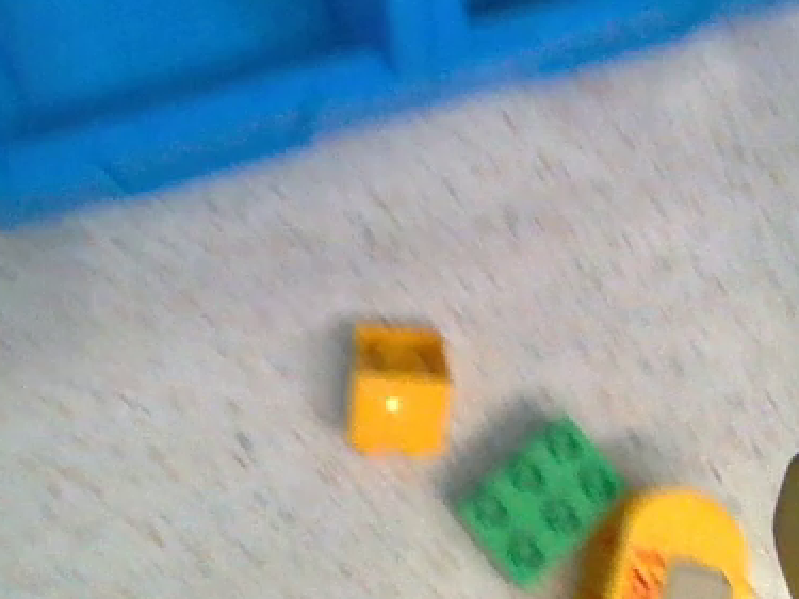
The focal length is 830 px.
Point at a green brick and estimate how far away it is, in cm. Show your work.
Position in the image: (537, 506)
Opposite edges: (486, 554), (598, 452)
Apparent span = √((598 − 486)² + (554 − 452)²) = 151 px
True span ≈ 4.9 cm
Distance from the camera = focal length × true span ÷ apparent span = 830 × 4.9 ÷ 151 = 26.9 cm
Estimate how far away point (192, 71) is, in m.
0.33
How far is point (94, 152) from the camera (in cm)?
25.9
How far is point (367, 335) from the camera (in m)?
0.29
